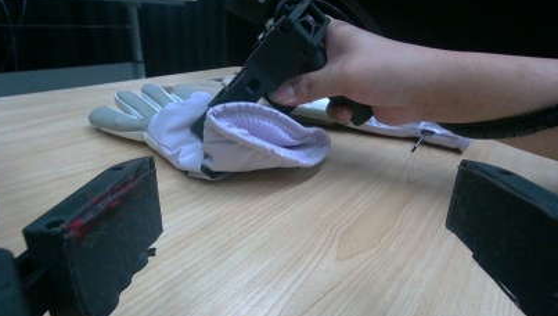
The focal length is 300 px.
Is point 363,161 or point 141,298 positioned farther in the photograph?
point 363,161

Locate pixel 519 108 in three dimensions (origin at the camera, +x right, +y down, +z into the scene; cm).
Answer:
(16.4, -3.3, 20.4)

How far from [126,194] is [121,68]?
1864 mm

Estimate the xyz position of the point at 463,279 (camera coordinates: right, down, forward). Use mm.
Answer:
(108, 71, 176)

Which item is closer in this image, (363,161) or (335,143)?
(363,161)

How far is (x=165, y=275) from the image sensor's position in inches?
6.34

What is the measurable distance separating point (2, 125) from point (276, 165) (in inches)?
12.03

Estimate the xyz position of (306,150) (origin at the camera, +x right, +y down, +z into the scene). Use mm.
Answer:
(24, -6, 257)

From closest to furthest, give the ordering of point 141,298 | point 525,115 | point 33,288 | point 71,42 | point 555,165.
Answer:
point 33,288, point 141,298, point 525,115, point 555,165, point 71,42

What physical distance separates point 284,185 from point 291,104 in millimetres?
67

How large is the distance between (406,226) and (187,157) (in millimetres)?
174

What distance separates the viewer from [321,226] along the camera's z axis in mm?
208

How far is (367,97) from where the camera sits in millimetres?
231

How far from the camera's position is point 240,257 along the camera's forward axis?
0.177 metres

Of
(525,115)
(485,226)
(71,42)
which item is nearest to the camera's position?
(485,226)

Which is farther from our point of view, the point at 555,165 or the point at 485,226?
the point at 555,165

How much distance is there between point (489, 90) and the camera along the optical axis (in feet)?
0.673

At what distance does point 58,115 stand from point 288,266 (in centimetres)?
34.3

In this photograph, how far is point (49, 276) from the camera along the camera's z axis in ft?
0.180

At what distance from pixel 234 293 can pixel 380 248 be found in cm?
9.7

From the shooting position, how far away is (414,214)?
230mm

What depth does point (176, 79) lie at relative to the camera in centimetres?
55.0

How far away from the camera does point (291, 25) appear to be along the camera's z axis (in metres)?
0.204
